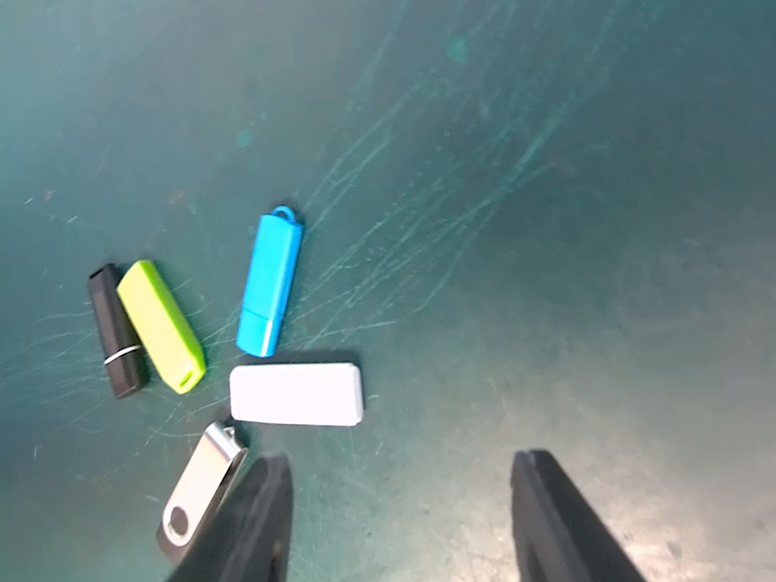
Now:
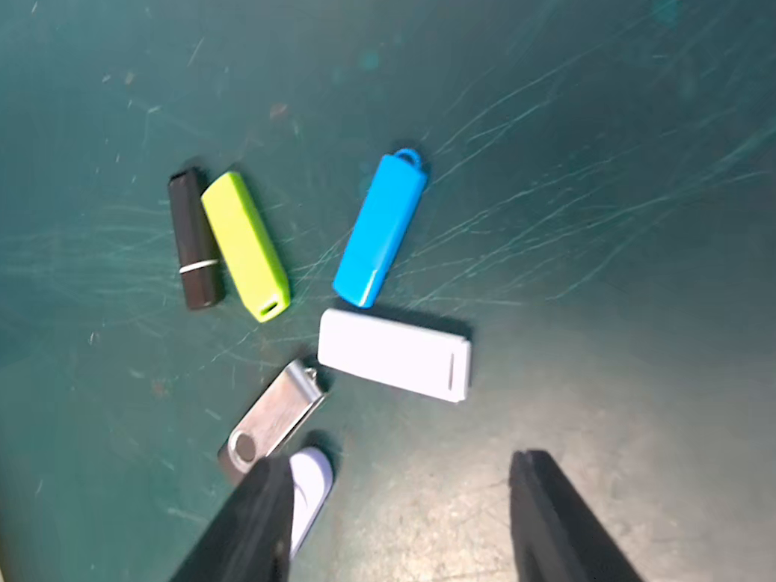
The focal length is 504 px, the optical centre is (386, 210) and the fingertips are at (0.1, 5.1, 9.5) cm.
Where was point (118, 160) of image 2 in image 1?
[45, 273]
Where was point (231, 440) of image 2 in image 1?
[165, 516]
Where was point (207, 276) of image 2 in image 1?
[129, 362]
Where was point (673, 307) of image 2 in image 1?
[509, 295]
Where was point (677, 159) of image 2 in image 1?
[488, 169]
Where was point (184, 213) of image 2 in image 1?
[103, 307]
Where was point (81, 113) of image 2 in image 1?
[9, 236]
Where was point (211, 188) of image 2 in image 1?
[125, 278]
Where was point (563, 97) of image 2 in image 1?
[396, 137]
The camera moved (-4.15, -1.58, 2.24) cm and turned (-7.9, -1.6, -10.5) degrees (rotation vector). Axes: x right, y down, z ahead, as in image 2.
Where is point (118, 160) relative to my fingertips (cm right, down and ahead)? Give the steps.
In image 1: (45, 273)
Lens distortion: small
Without the rotation = (45, 273) rotated by (7.9, 1.6, 10.5) degrees = (65, 142)
Disparity in x = 65 − 118 = -53 px
Pixels from centre = 65 − 386 = -321 px
Depth = (focal length × move right − pixels from centre × move ahead) ÷ disparity = (504 × (-4.15) − (-321) × 2.24) ÷ (-53) = (-2091.6 − (-719.04)) ÷ (-53) = -1372.56 ÷ (-53) = 25.9 cm
Right of the camera ≈ -13.9 cm
Down from the camera ≈ -2.4 cm
Offset = (right, down, depth) − fingertips = (-13.9, -2.4, 25.9) − (0.1, 5.1, 9.5) = (-14.0, -7.5, 16.4) cm
Between the fingers? no
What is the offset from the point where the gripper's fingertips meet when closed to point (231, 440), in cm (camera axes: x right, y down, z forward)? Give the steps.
In image 1: (165, 516)
Lens distortion: small
Without the rotation = (165, 516) rotated by (7.9, 1.6, 10.5) degrees = (153, 386)
Disparity in x = 153 − 231 = -78 px
Pixels from centre = 153 − 386 = -233 px
Depth = (focal length × move right − pixels from centre × move ahead) ÷ disparity = (504 × (-4.15) − (-233) × 2.24) ÷ (-78) = (-2091.6 − (-521.92)) ÷ (-78) = -1569.68 ÷ (-78) = 20.1 cm
Right of the camera ≈ -6.2 cm
Down from the camera ≈ 8.6 cm
Offset = (right, down, depth) − fingertips = (-6.2, 8.6, 20.1) − (0.1, 5.1, 9.5) = (-6.3, 3.5, 10.6) cm
Between the fingers? no
